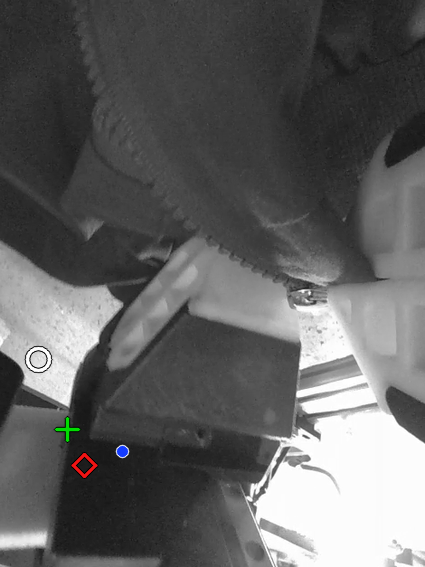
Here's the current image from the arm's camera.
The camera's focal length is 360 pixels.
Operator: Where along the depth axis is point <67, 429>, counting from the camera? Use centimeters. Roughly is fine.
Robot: About 11cm
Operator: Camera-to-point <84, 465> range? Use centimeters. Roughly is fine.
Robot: About 9cm
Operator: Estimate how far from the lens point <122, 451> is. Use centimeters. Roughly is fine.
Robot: About 10cm
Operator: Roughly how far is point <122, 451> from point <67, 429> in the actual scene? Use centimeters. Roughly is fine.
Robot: About 2cm
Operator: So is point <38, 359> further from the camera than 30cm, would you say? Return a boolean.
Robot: True
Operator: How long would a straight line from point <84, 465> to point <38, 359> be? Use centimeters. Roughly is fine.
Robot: About 37cm
